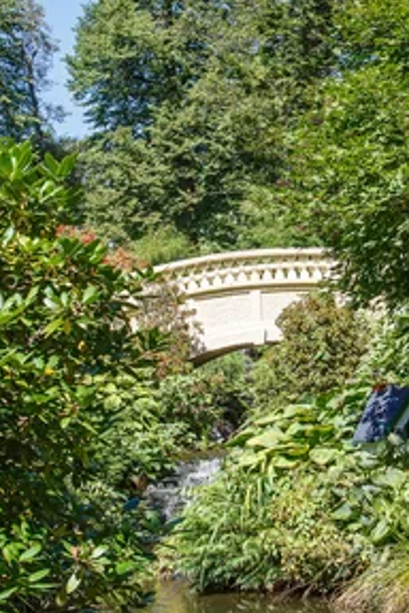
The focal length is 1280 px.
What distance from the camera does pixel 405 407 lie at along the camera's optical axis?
14.0 meters

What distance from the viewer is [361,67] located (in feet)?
45.1

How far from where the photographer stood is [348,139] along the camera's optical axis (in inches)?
489

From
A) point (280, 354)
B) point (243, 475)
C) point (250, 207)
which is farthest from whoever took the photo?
point (250, 207)

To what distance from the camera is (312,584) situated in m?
13.2

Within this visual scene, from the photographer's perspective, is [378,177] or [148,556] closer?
[148,556]

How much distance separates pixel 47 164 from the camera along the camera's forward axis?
564cm

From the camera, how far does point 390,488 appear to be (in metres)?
13.0

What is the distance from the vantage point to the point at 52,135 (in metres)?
41.8

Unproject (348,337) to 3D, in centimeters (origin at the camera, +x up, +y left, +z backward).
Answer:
(-49, -230, -2047)

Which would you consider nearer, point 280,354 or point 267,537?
point 267,537

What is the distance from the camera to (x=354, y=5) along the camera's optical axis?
44.9 ft

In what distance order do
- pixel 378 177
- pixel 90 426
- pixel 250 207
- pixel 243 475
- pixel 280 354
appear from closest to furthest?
pixel 90 426 → pixel 378 177 → pixel 243 475 → pixel 280 354 → pixel 250 207

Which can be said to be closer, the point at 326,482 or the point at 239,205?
the point at 326,482

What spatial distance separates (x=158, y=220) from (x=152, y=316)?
9159 millimetres

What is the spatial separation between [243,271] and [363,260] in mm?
14923

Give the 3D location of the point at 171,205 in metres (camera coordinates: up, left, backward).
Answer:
(2.72, 0.88, -34.52)

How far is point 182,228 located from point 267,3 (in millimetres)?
6896

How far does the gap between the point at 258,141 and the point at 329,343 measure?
39.4 feet

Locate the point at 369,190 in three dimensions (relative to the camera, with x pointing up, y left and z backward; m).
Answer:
(1.06, -1.51, -11.64)

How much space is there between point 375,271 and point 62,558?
743 cm

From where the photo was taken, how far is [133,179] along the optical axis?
34548 millimetres

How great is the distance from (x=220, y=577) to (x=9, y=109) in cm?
2325
